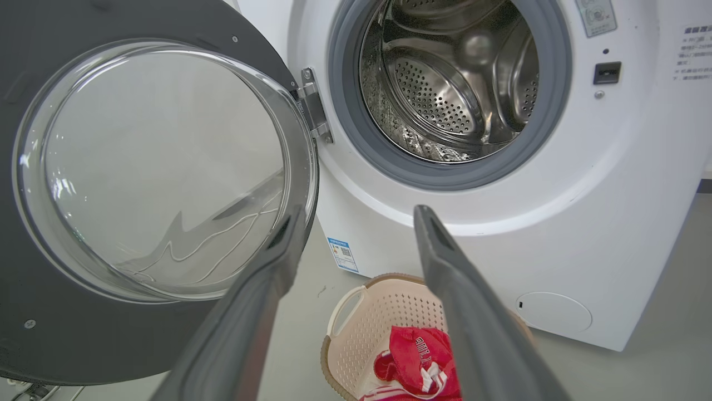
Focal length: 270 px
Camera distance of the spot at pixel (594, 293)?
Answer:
417mm.
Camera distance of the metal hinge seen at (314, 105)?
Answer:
519mm.
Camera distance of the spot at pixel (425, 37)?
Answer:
716mm.
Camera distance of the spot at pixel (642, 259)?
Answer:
352mm.
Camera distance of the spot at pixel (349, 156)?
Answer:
556mm.
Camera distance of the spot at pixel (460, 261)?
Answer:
86mm.
